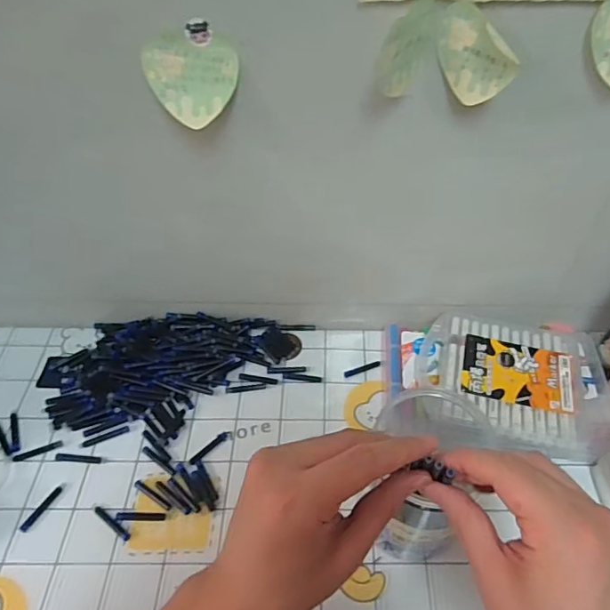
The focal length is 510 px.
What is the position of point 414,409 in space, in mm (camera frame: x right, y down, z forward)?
(121, 114, 545)

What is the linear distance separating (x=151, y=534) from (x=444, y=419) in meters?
0.305

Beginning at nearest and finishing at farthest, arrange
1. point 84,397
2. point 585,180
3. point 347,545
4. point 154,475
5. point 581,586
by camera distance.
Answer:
point 581,586 → point 347,545 → point 585,180 → point 154,475 → point 84,397

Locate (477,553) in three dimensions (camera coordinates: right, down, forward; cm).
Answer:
(9.8, 14.1, 28.0)

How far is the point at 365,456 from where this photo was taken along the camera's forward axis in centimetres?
27.2

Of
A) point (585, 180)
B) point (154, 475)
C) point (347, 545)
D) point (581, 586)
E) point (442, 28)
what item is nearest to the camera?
point (581, 586)

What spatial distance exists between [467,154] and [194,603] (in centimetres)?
43.6

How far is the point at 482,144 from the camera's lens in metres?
0.476

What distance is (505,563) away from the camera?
26.8cm

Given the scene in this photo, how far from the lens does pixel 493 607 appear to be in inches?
10.50

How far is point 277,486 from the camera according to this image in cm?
26.4

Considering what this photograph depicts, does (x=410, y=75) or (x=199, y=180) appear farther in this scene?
(x=199, y=180)

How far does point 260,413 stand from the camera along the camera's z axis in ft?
1.887

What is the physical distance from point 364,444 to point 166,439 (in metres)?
0.329

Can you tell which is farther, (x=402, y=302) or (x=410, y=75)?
(x=402, y=302)

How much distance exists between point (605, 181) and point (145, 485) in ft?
1.787

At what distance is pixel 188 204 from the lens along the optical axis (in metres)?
0.619

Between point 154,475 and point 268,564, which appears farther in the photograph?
point 154,475

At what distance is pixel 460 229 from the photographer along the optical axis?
22.08 inches

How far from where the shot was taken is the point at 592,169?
1.530 feet

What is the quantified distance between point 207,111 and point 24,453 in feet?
1.295

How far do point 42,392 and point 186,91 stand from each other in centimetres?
38.2

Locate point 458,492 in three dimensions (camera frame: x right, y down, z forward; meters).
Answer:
(0.095, 0.115, 0.304)
